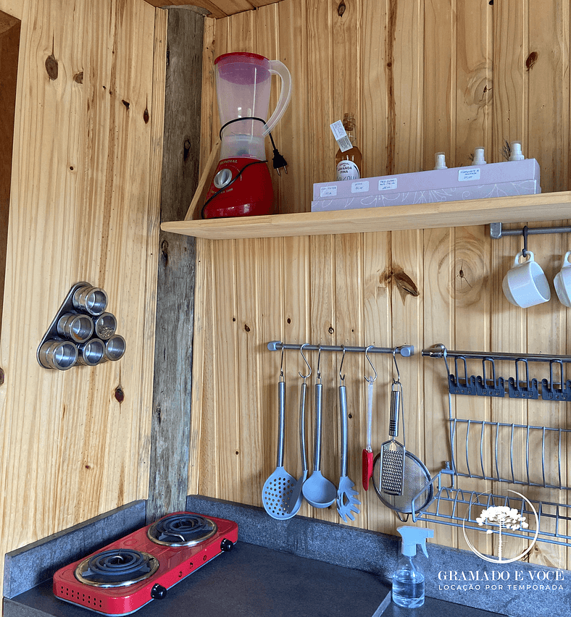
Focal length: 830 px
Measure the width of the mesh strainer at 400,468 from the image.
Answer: Approximately 0.11 m.
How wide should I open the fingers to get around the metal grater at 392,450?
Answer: Approximately 0.05 m.
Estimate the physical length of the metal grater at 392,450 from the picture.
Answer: Estimated 0.24 m.
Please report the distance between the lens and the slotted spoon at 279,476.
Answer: I'd estimate 1.94 m.
